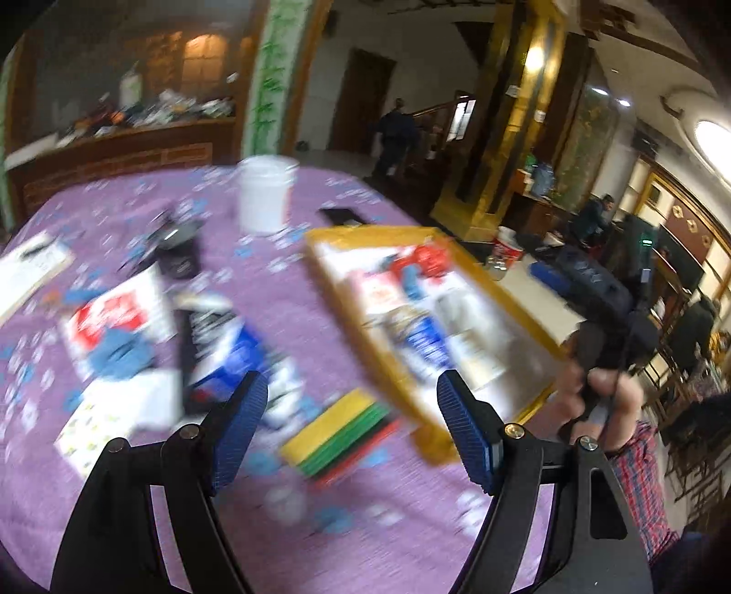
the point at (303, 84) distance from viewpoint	92.9 centimeters.
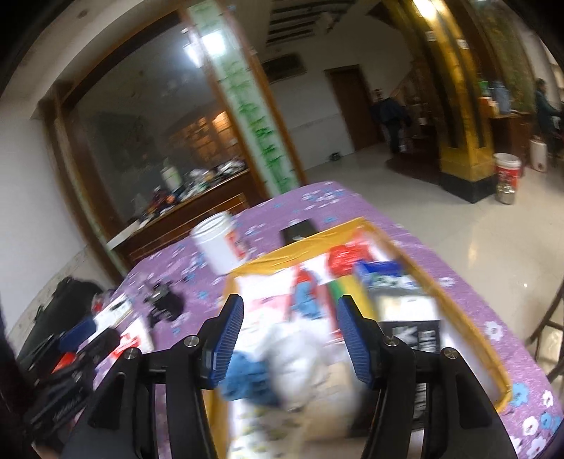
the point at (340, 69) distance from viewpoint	343.6 centimeters.
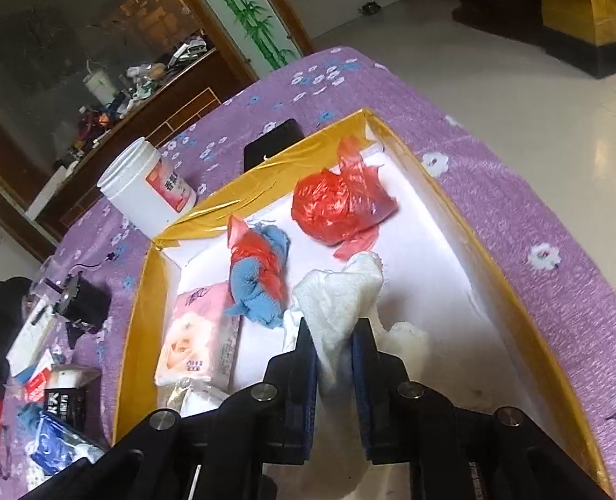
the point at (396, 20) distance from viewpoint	299.7 centimeters.
